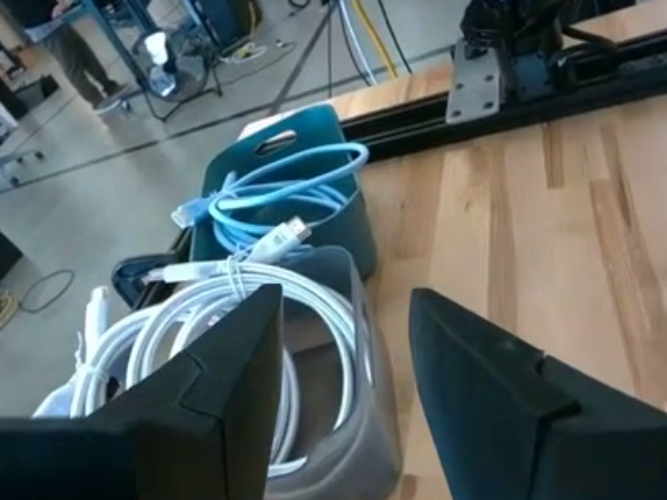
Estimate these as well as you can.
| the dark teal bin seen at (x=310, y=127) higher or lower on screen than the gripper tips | higher |
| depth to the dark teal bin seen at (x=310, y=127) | 0.513 meters |
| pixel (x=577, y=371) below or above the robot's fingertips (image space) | below |
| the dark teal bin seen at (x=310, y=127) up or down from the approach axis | down |
